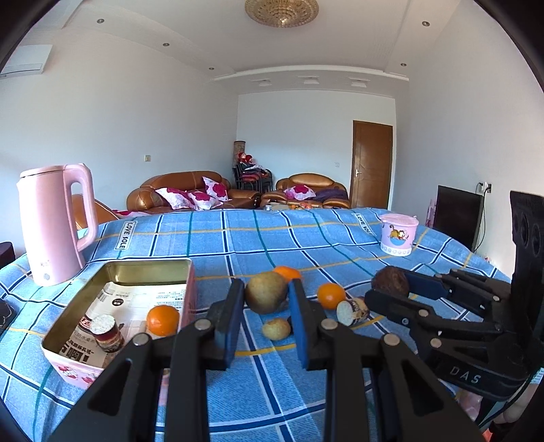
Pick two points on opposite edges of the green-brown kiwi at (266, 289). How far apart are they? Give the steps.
Physical span ≈ 2.5 cm
Opposite edges: (264, 314), (268, 271)
Apparent span = √((268 - 264)² + (314 - 271)²) = 43 px
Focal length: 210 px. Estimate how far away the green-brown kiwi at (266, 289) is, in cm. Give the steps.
Depth = focal length · physical span / apparent span = 210 · 2.5 / 43 = 12.2 cm
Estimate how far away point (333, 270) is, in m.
0.354
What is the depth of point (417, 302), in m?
0.109
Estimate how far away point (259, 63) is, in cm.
278.1
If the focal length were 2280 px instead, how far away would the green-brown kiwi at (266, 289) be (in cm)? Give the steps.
Depth = focal length · physical span / apparent span = 2280 · 2.5 / 43 = 132.6 cm
